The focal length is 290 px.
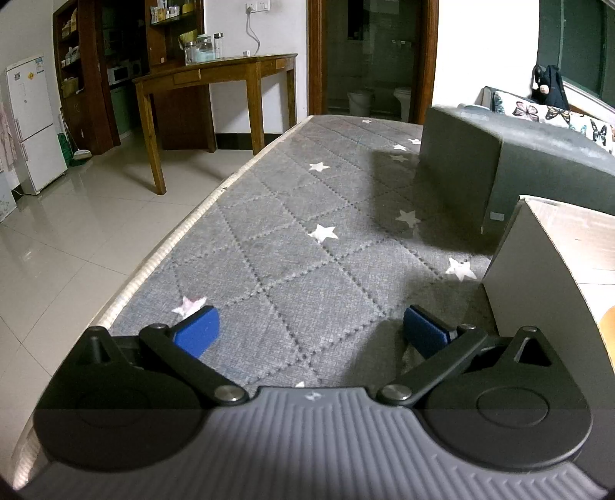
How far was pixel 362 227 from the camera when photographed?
23.0cm

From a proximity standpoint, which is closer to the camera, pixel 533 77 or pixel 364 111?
pixel 533 77

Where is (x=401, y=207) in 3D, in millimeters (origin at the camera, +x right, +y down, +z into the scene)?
(81, -31, 255)

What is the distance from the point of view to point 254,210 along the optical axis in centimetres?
25.1

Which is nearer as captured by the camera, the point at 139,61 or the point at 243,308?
the point at 243,308

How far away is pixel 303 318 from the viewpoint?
160 millimetres

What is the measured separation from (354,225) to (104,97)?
358.6cm

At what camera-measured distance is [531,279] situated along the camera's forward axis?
120mm

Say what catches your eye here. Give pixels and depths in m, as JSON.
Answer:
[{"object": "box", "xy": [546, 277], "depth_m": 0.106}, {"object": "bin", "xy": [481, 165], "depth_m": 0.188}]

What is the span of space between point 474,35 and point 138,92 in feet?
7.121

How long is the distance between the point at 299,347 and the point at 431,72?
81.16 inches

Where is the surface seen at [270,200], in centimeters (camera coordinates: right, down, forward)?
(-4.0, -3.8, 26.4)

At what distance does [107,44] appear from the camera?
2244 mm

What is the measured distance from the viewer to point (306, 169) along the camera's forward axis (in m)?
0.319

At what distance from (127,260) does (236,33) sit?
1.757 m

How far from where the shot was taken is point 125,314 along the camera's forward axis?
0.156 meters

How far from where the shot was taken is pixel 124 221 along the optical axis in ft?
4.801

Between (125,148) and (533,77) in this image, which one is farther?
(125,148)
